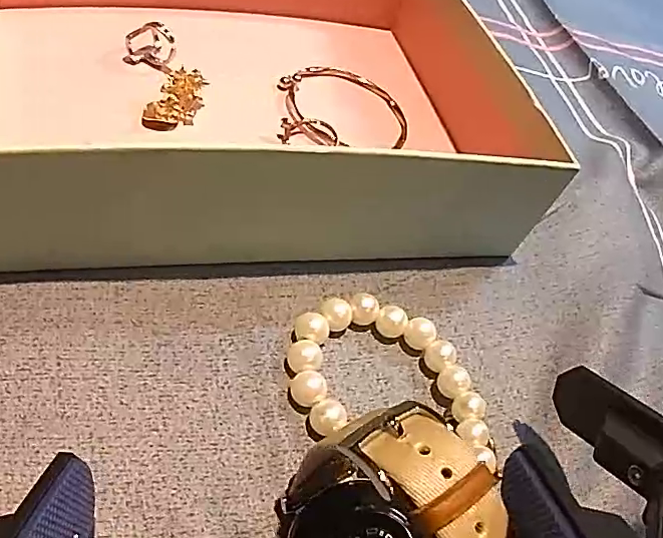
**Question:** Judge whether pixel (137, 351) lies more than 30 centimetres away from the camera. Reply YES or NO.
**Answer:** NO

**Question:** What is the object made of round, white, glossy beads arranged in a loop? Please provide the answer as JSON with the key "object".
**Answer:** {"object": "bracelet"}

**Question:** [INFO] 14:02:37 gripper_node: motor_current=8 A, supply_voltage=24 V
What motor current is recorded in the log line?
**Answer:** The recorded motor current is 8 A.

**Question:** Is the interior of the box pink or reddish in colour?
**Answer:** Yes, the interior of the box is pink or reddish in colour.

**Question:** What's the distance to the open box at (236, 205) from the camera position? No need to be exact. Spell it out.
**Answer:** Sixteen centimetres

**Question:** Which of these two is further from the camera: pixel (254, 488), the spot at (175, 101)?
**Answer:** The spot at (175, 101)

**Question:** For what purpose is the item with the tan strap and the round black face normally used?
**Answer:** It is normally used for telling the time while worn on the wrist.

